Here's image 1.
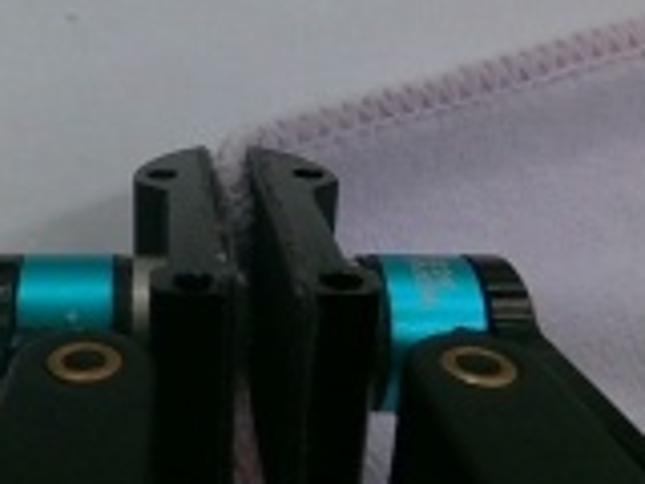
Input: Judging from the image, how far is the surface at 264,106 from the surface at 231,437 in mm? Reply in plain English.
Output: Somewhere around 58 millimeters.
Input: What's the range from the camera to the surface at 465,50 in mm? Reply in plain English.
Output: The camera is 143 millimeters from the surface at 465,50.
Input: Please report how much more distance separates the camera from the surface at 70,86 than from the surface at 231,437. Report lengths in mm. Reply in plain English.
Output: 39 millimeters, approximately.
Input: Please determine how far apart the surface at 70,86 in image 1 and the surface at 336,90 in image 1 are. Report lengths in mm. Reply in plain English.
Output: Roughly 39 millimeters in a straight line.
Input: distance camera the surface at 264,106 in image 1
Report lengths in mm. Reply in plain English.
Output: About 127 millimeters.
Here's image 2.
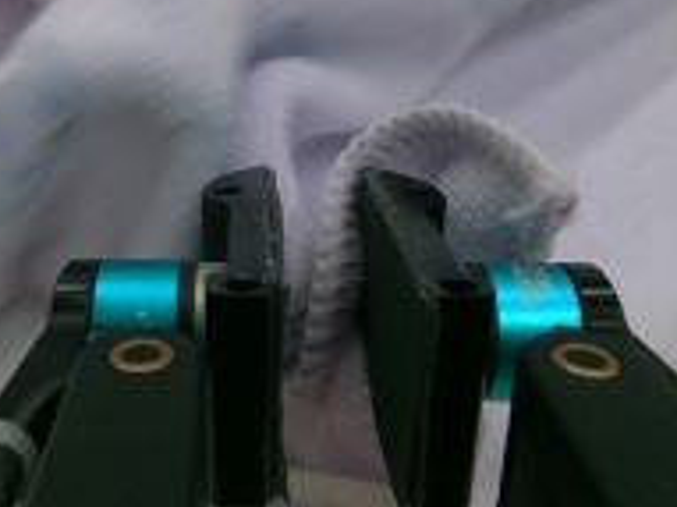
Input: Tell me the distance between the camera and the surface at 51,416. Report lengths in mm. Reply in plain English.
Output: That's 70 millimeters.
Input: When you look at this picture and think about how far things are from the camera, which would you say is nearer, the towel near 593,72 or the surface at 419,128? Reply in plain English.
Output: The surface at 419,128, by the look of it.
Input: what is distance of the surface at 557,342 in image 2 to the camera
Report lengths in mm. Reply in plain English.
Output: Somewhere near 78 millimeters.
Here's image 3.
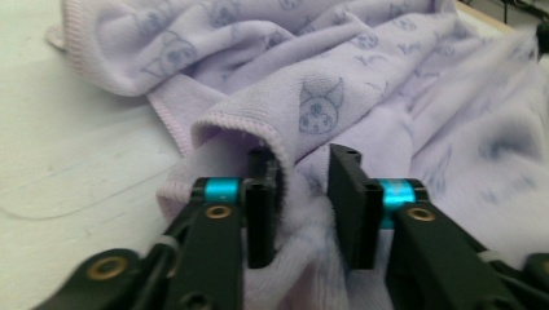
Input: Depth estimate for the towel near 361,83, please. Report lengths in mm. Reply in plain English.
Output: 143 millimeters from the camera.
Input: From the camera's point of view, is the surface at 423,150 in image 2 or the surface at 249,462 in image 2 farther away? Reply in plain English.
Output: The surface at 423,150 in image 2 is the more distant one.
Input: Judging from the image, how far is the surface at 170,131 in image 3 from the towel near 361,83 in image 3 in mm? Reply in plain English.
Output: 102 millimeters
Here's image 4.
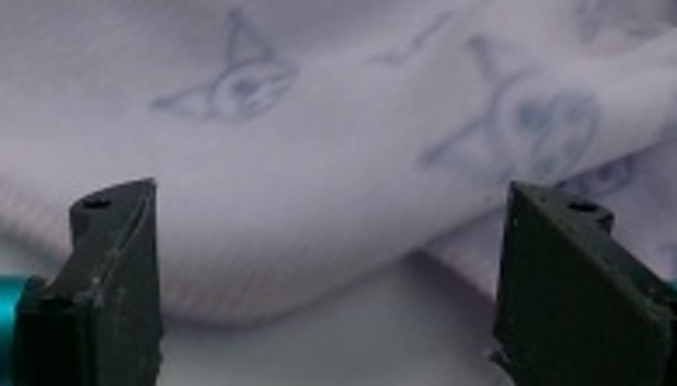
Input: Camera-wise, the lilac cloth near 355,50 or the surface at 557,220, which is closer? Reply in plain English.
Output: The surface at 557,220.
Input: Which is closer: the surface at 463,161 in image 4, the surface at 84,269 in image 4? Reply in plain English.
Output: The surface at 84,269 in image 4, by the look of it.
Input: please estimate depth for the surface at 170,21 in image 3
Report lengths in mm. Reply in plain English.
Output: About 156 millimeters from the camera.
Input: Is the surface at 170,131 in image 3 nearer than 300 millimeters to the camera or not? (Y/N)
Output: Y
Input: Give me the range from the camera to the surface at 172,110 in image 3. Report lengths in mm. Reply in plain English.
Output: I'd estimate 150 millimeters.
